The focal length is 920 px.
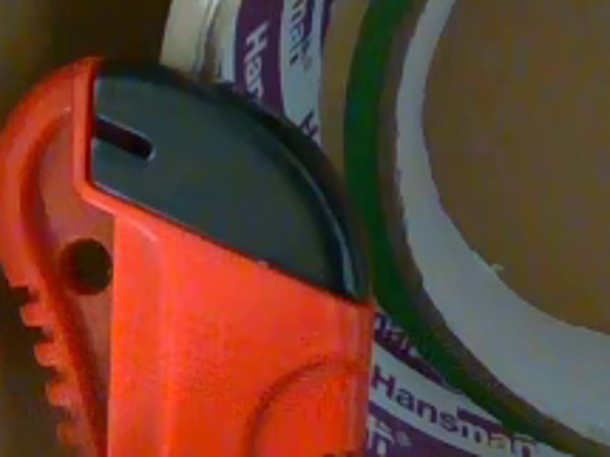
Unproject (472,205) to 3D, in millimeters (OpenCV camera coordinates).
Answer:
(29, -4, 164)

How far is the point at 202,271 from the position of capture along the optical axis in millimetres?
75

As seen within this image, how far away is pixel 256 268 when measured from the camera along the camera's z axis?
0.075 metres

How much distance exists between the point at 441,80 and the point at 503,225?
0.090 ft

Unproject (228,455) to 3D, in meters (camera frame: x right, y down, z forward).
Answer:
(-0.006, 0.018, 0.075)

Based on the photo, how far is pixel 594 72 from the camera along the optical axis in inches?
6.17

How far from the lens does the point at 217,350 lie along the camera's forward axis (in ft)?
0.245

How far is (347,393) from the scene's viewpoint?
7.6 centimetres

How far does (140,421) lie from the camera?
0.075 metres

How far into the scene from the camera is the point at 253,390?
75 mm

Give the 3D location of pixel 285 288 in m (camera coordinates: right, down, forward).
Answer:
(-0.002, 0.005, 0.075)

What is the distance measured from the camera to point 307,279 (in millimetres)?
75

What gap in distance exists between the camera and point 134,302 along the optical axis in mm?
75
